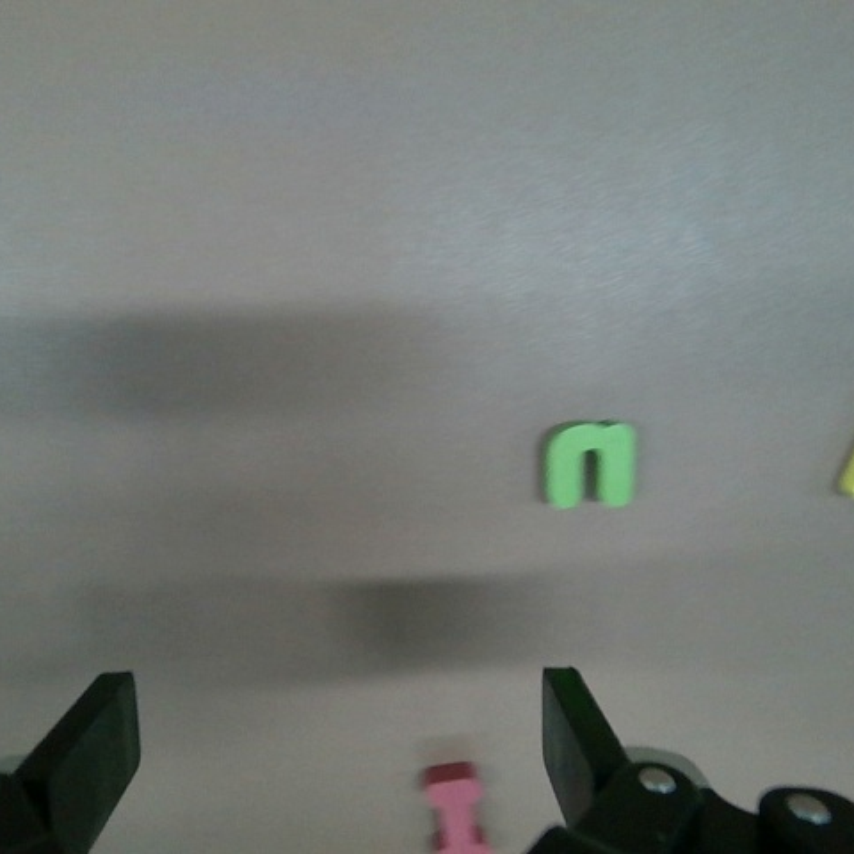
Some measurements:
[request] How far left/right, up/down and in/out from the fingertips is the small green letter at <609, 440>? I need it in m.
[reply] Right 0.073 metres, then up 0.053 metres, then forward 0.034 metres.
